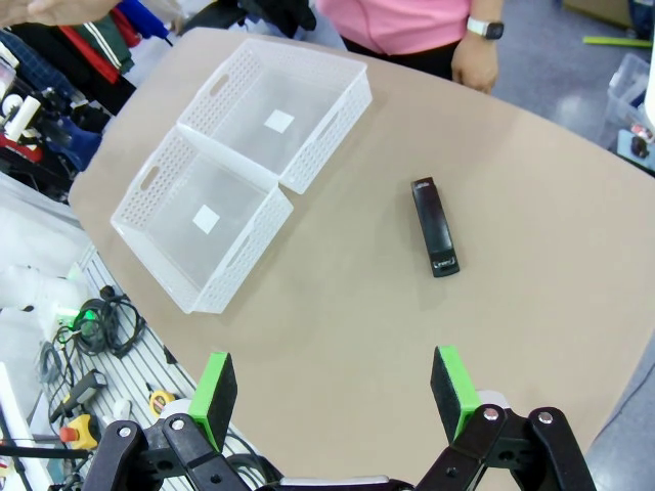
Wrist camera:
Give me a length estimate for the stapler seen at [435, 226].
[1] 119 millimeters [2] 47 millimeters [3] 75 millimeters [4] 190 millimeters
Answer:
1
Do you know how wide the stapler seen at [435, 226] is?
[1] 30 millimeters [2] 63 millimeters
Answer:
1
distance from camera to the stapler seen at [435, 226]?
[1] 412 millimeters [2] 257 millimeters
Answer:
1
